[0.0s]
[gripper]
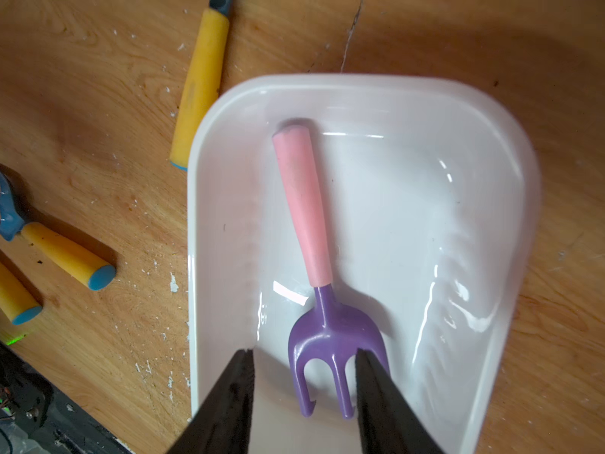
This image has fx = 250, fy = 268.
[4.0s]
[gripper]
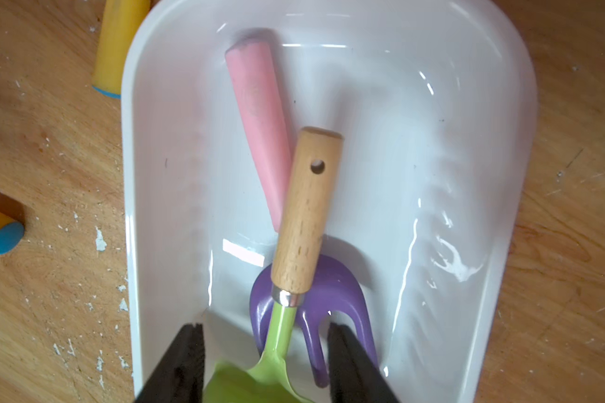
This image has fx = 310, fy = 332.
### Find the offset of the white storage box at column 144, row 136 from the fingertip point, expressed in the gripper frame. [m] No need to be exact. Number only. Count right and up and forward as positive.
(-0.07, +0.03, +0.08)

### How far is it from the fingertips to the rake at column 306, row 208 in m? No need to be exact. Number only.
0.07

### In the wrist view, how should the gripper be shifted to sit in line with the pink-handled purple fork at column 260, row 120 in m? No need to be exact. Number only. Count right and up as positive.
(-0.01, +0.03)

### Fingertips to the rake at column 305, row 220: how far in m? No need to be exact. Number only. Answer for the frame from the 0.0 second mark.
0.09

